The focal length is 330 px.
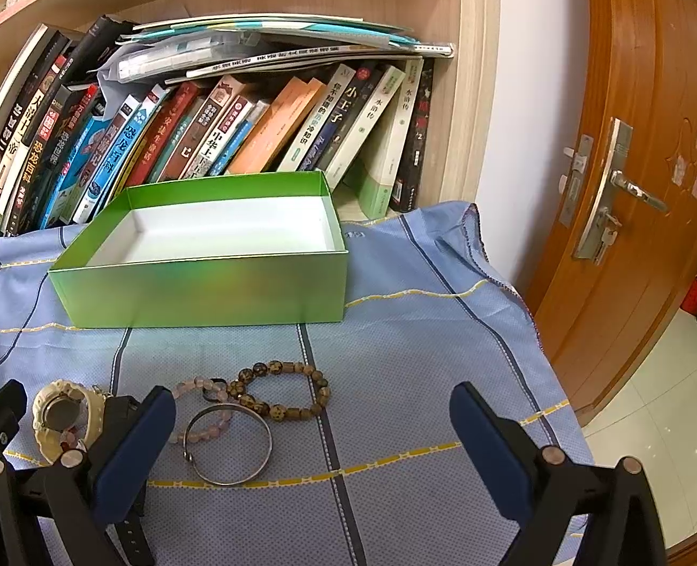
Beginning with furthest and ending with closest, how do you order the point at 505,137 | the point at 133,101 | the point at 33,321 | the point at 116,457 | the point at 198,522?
the point at 505,137 > the point at 133,101 > the point at 33,321 > the point at 198,522 > the point at 116,457

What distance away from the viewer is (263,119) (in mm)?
372

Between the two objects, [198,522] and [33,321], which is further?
[33,321]

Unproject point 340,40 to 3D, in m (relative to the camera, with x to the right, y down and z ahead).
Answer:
(-0.001, -0.263, 0.287)

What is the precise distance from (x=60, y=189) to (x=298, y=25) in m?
0.38

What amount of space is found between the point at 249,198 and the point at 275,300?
0.671 ft

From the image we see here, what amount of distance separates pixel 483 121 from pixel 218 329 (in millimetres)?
353

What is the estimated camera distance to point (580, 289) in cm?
42.3

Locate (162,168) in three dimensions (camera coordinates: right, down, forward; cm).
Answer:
(-24.4, -15.6, 37.0)

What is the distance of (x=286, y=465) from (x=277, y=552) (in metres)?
0.06

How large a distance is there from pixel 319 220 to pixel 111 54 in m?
0.39

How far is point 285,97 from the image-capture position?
14.18 inches

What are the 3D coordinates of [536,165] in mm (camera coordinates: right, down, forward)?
(306, -188, 443)

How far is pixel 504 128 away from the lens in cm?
40.6

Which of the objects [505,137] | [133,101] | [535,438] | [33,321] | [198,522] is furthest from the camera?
[505,137]

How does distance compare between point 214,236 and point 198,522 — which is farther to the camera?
point 214,236

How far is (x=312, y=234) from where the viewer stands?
0.42 m

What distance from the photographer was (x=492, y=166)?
1.453ft

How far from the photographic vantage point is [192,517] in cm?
14.4

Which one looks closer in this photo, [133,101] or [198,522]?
[198,522]

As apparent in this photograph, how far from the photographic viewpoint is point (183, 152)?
0.36m

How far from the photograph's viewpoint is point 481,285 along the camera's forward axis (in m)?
0.34

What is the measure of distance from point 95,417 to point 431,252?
1.276ft
